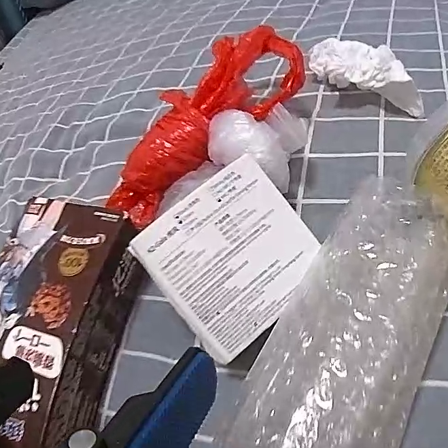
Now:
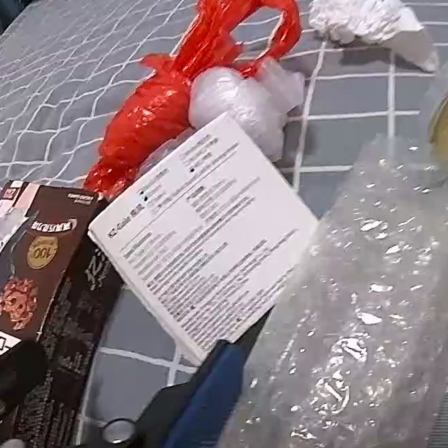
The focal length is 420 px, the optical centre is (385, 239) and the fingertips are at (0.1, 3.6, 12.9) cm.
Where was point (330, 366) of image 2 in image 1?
[329, 359]
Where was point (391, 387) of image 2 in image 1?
[375, 380]
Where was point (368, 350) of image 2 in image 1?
[358, 346]
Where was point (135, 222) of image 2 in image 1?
[171, 241]
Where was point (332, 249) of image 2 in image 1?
[332, 265]
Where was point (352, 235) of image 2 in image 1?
[348, 255]
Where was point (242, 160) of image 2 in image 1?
[260, 194]
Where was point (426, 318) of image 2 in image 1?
[406, 325]
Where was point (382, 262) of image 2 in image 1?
[373, 276]
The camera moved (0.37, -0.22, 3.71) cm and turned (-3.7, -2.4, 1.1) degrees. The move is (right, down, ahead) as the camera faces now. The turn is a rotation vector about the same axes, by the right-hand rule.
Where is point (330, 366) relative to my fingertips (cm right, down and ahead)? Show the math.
In image 1: (329, 359)
Lens distortion: small
Without the rotation = (329, 359) rotated by (3.7, 2.4, -1.1) degrees = (350, 331)
Shift in y = 331 - 366 = -35 px
Pixels from centre = 331 - 239 = 92 px
Depth = (focal length * move down - pixels from centre * move ahead) / shift = (420 * (-0.22) - 92 * 3.71) / (-35) = (-92.4 - 341.32) / (-35) = -433.72 / (-35) = 12.4 cm
Right of the camera ≈ -1.7 cm
Down from the camera ≈ 3.9 cm
Offset = (right, down, depth) - fingertips = (-1.7, 3.9, 12.4) - (0.1, 3.6, 12.9) = (-1.8, 0.3, -0.5) cm
Between the fingers? yes
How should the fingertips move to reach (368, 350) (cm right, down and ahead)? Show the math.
In image 1: (358, 346)
Lens distortion: small
Without the rotation = (358, 346) rotated by (3.7, 2.4, -1.1) degrees = (378, 318)
Shift in y = 318 - 350 = -32 px
Pixels from centre = 318 - 239 = 79 px
Depth = (focal length * move down - pixels from centre * move ahead) / shift = (420 * (-0.22) - 79 * 3.71) / (-32) = (-92.4 - 293.09) / (-32) = -385.49 / (-32) = 12.0 cm
Right of the camera = (x - centre x) * depth / focal length = (368 - 385) * 12.0 / 420 = -0.5 cm
Down from the camera = (y - centre y) * depth / focal length = (350 - 239) * 12.0 / 420 = 3.2 cm
Offset = (right, down, depth) - fingertips = (-0.5, 3.2, 12.0) - (0.1, 3.6, 12.9) = (-0.6, -0.4, -0.9) cm
Between the fingers? yes
